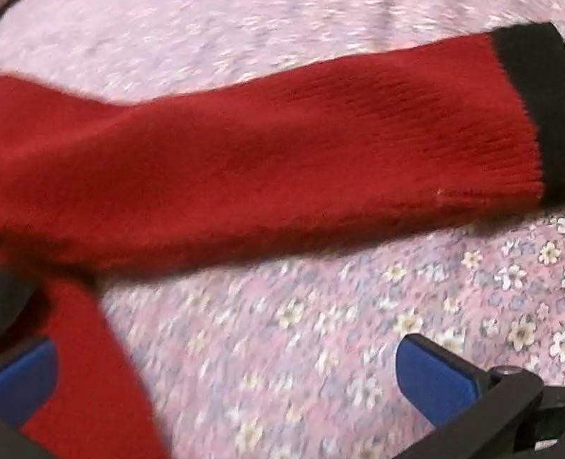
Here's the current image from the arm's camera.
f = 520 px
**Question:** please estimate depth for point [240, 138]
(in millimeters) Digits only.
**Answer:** 256

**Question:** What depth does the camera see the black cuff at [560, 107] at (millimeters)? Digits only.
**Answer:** 205

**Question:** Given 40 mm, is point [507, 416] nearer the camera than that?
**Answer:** nope

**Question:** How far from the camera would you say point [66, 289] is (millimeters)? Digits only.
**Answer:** 239

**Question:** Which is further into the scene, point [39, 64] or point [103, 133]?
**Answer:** point [39, 64]

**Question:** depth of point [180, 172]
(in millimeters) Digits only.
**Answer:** 255

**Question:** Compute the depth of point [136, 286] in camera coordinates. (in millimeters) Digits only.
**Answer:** 247

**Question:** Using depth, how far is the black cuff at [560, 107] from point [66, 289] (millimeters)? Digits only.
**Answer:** 243

